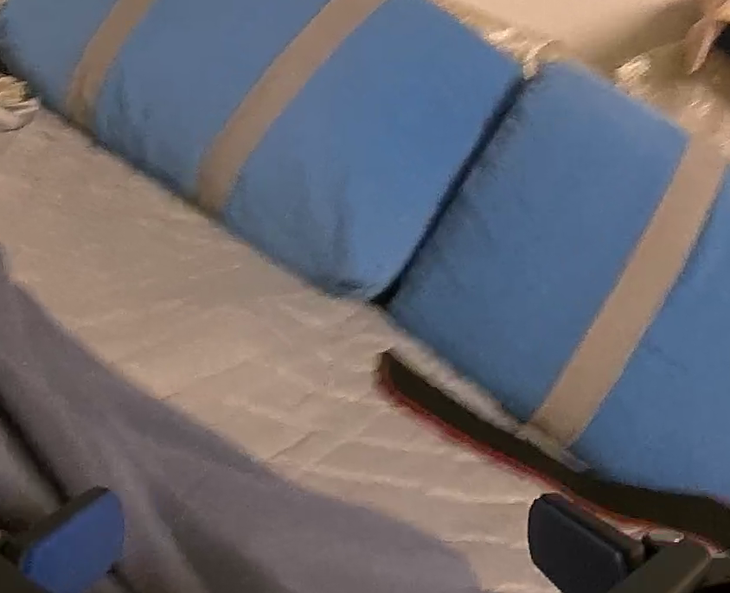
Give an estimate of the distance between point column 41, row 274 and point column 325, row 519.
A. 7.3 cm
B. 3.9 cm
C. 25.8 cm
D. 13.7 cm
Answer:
C. 25.8 cm
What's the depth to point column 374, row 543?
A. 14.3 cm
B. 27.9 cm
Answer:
B. 27.9 cm
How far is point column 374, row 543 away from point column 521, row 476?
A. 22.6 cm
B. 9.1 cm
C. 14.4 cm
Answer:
A. 22.6 cm
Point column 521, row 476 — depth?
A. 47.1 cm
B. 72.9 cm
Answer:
A. 47.1 cm
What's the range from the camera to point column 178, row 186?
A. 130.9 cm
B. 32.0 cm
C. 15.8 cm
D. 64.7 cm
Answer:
D. 64.7 cm
